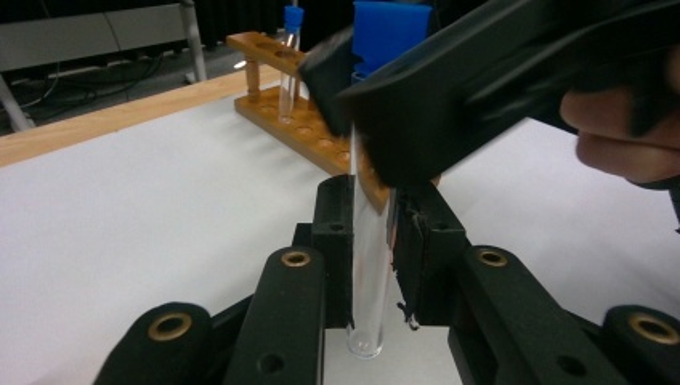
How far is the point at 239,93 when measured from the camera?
44.9cm

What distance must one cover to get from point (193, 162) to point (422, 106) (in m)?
0.310

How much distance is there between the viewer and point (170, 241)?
0.852 feet

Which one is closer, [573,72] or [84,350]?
[573,72]

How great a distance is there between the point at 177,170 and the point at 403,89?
30.5 cm

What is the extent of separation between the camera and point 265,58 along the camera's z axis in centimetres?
33.1

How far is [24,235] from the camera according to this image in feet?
0.830

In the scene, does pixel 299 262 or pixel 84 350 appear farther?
pixel 84 350

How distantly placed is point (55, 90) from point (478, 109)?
2.149m

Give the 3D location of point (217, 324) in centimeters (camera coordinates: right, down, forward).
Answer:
(-2.3, 2.5, 6.6)

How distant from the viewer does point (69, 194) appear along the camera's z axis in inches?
11.30

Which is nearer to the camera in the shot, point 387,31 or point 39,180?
point 387,31

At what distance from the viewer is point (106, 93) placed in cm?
167.8

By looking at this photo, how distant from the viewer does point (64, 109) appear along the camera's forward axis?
1539 mm

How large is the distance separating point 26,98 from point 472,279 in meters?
2.124

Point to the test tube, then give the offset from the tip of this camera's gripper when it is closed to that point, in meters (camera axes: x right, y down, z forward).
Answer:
(369, 265), offset (-0.002, 0.011, -0.025)

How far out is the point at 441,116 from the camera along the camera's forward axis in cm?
6.7

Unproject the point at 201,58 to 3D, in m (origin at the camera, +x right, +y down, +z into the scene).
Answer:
(-0.677, -0.658, 1.692)
